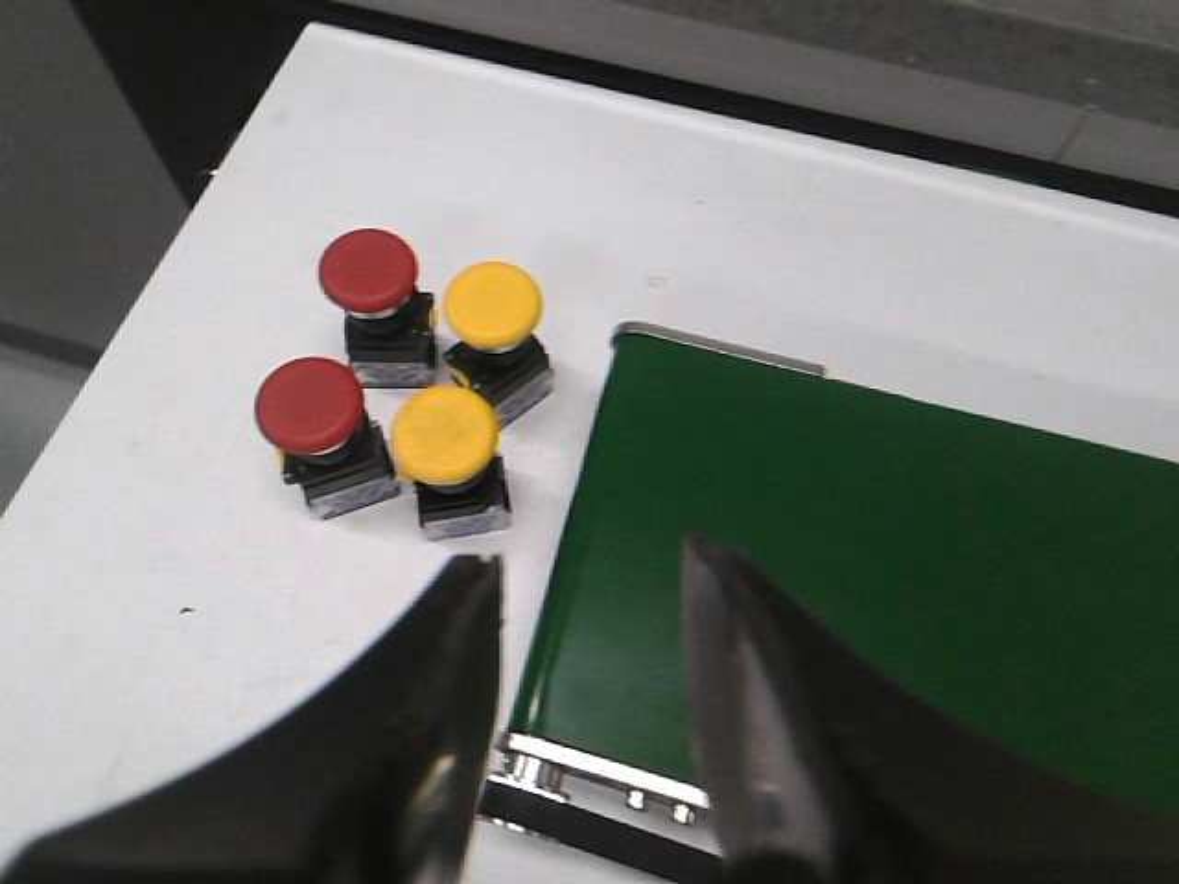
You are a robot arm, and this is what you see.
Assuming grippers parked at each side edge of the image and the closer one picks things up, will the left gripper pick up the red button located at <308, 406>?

yes

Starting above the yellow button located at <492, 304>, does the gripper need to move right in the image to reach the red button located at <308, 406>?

no

